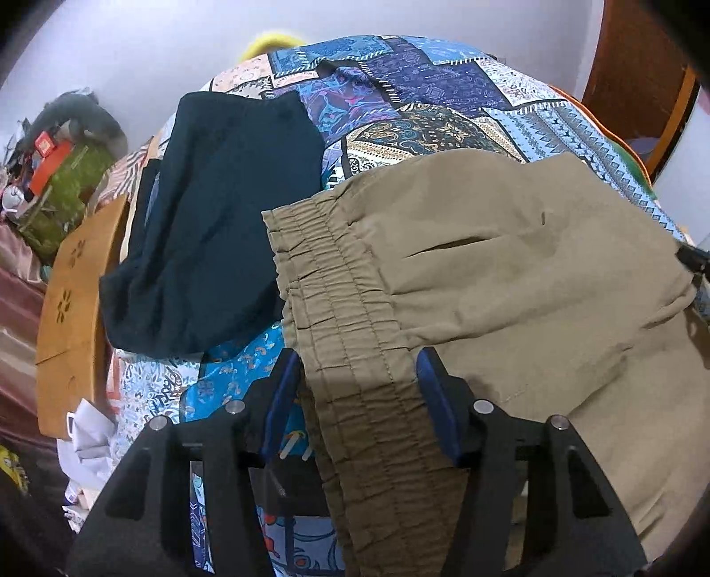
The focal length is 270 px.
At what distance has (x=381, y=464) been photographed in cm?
9.0

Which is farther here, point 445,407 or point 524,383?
point 524,383

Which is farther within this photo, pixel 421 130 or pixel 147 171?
pixel 147 171

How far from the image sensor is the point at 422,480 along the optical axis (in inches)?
3.32

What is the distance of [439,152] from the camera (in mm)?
202

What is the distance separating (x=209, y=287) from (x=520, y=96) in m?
0.516

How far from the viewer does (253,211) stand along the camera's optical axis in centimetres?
24.1

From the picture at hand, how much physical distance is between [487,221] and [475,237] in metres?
0.022

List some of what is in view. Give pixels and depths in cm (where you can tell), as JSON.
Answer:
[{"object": "patchwork quilt", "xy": [422, 89], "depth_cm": 36.1}, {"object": "wooden board", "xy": [76, 311]}, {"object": "dark navy garment", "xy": [222, 213], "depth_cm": 24.2}]

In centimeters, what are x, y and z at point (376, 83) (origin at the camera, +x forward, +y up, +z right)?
(36.4, 33.8, 3.4)

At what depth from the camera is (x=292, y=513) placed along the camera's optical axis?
0.085 meters

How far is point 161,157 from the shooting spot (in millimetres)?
355

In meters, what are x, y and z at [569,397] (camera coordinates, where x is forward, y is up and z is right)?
(0.103, -0.060, 0.114)

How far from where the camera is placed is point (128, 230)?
1.090ft

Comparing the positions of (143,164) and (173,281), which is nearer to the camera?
(173,281)

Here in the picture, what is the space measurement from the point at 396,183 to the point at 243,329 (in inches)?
6.52

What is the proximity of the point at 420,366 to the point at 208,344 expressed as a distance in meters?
0.195

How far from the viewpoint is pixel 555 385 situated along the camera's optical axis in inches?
4.26
